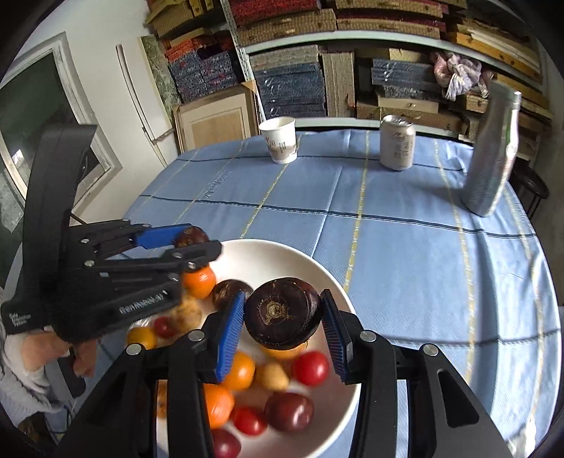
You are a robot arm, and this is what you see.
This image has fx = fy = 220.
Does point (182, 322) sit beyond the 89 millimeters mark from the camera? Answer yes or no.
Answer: yes
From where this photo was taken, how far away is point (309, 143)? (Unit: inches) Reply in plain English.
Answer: Measured from the camera, point (309, 143) is 18.2 inches away.
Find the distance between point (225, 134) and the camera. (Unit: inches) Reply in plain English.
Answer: Point (225, 134) has a depth from the camera of 47.9 inches.
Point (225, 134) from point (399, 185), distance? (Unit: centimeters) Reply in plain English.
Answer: The estimated distance from point (399, 185) to point (225, 134) is 120.2 centimeters.
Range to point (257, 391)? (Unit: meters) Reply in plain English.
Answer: Point (257, 391) lies at roughly 0.164 meters from the camera.
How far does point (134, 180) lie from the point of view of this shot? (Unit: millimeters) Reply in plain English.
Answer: Point (134, 180) appears at a camera distance of 1135 millimeters.
